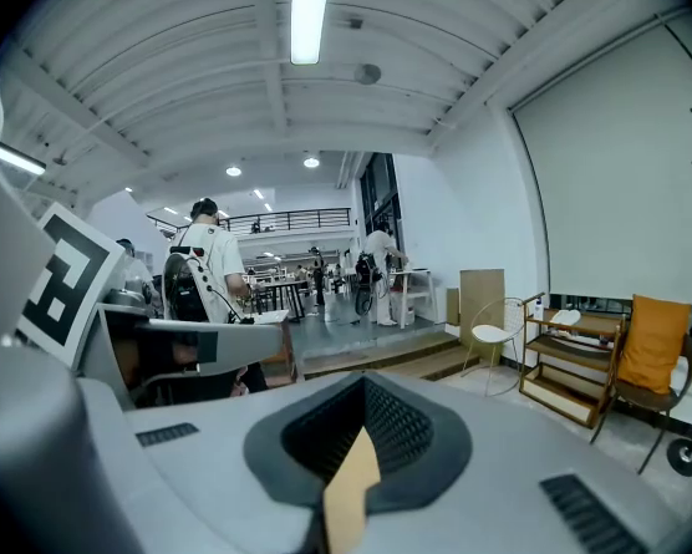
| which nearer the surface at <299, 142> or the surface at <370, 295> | surface at <299, 142> |
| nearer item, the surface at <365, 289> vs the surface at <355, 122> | surface at <355, 122> |
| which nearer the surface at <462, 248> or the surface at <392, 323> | surface at <462, 248> |
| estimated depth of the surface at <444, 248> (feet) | 7 |
